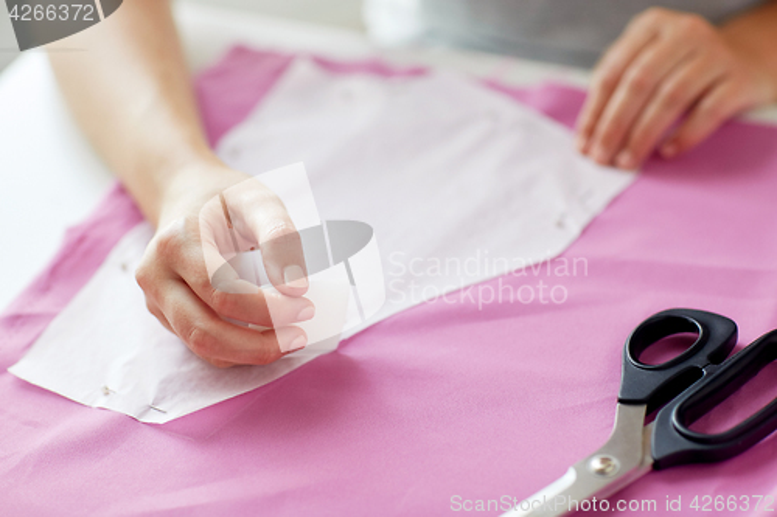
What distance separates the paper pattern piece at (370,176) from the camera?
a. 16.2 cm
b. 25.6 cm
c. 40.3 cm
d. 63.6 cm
d. 63.6 cm

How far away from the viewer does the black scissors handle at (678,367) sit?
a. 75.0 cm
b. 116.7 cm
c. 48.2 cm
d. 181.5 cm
c. 48.2 cm

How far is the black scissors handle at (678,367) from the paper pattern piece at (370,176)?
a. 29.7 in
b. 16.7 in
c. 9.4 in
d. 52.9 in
c. 9.4 in

